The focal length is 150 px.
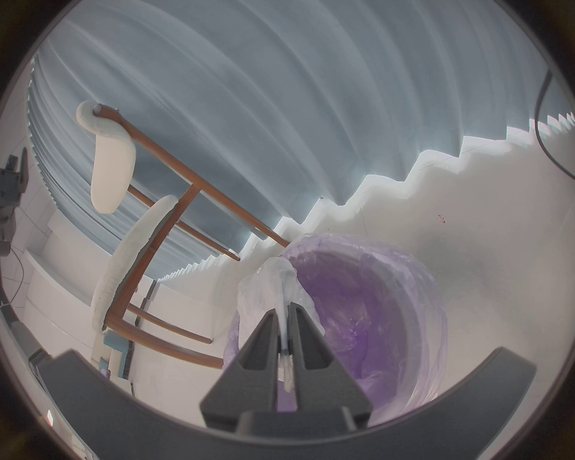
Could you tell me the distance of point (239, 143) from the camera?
406 millimetres

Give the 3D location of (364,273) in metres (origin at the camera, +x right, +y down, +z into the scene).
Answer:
(0.075, 0.042, 0.139)

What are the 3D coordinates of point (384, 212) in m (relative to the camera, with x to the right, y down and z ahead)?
(0.294, -0.057, 0.420)

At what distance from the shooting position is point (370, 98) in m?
0.245

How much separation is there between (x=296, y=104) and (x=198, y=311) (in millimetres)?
1088

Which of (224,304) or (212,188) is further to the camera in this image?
(224,304)

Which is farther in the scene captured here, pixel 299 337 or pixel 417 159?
pixel 417 159

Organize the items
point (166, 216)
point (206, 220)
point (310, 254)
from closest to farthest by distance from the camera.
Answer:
point (310, 254)
point (166, 216)
point (206, 220)

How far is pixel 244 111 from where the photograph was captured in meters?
0.375

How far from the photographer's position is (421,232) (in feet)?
1.025

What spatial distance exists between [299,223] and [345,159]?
29.2 cm

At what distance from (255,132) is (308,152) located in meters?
0.183

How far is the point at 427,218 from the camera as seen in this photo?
317mm

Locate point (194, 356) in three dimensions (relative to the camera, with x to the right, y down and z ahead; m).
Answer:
(-0.192, 0.259, 0.233)

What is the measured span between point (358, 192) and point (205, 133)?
21.16 inches

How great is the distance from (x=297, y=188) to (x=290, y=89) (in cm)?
32.1

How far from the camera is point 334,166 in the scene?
416mm

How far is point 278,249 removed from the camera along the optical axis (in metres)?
0.665

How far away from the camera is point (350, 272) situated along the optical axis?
6.11 inches

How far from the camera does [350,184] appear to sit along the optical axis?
472mm

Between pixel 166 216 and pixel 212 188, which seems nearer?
pixel 166 216

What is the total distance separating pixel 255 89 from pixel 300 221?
1.492 feet

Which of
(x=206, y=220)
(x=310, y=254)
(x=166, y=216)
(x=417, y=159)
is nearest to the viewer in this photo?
(x=310, y=254)
